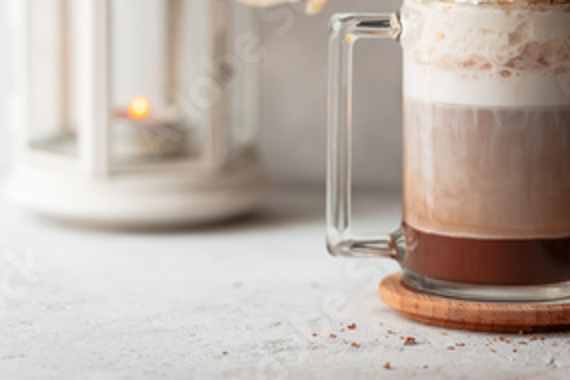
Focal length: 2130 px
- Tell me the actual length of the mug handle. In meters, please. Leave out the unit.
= 0.099
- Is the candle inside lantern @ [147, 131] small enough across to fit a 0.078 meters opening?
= Yes
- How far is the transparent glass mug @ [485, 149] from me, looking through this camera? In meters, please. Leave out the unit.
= 0.828
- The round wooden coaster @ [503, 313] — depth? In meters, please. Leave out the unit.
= 0.835
